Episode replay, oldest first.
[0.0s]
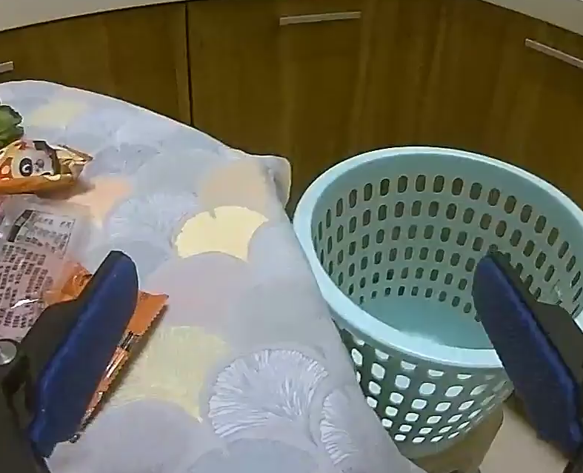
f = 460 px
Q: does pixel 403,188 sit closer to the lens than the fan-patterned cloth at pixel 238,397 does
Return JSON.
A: {"value": false}
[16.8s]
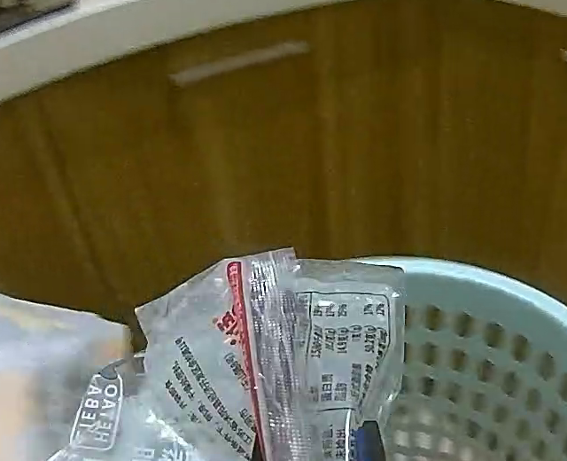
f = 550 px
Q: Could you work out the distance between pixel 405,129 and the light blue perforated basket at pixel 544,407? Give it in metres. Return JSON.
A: {"value_m": 0.448}
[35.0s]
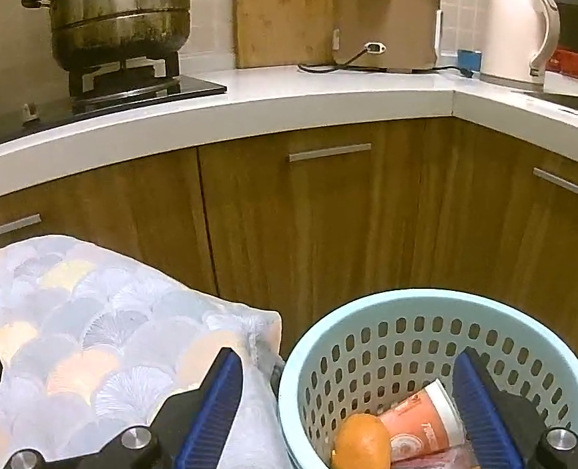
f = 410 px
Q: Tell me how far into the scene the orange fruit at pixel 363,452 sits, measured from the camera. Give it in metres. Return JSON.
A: {"value_m": 0.367}
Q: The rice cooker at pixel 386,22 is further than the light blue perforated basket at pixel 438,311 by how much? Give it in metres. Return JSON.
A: {"value_m": 0.387}
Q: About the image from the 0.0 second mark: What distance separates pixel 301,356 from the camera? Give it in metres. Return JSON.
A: {"value_m": 0.205}
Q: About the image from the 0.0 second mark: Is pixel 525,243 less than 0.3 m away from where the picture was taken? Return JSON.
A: {"value": false}
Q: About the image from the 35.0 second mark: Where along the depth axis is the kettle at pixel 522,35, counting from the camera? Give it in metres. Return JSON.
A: {"value_m": 0.708}
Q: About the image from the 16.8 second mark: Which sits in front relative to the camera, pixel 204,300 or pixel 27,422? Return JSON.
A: {"value": "pixel 204,300"}
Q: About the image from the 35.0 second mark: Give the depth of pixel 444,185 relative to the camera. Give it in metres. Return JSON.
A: {"value_m": 0.747}
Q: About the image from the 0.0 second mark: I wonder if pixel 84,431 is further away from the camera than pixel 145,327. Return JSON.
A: {"value": false}
